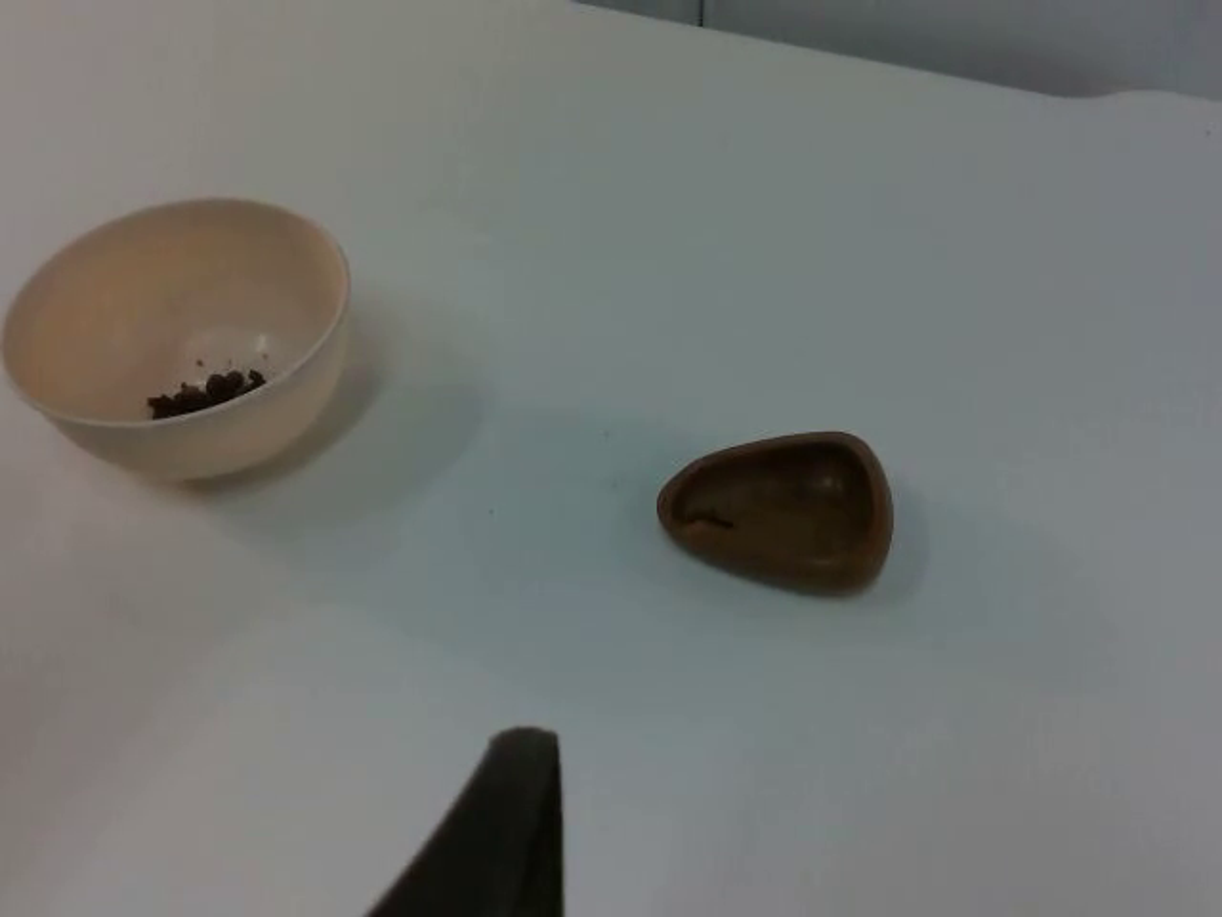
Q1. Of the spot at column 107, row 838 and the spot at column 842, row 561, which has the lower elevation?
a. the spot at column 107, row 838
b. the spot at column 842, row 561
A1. a.

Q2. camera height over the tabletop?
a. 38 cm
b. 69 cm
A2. a.

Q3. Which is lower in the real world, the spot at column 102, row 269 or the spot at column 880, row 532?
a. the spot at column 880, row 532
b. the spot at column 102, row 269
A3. a.

